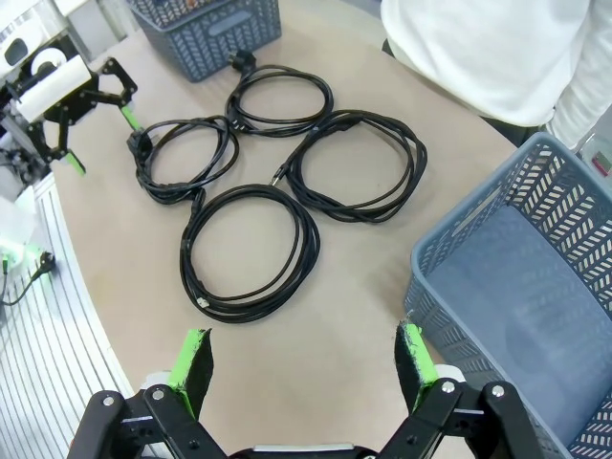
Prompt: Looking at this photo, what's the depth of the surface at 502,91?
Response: 40.6 cm

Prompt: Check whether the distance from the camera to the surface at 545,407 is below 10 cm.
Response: No

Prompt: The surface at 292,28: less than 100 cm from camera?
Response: Yes

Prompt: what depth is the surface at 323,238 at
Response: 40.1 cm

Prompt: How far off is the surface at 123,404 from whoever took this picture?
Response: 8.7 cm

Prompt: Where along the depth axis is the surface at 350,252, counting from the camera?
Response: 39.1 cm

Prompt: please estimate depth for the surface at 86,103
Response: 33.4 cm

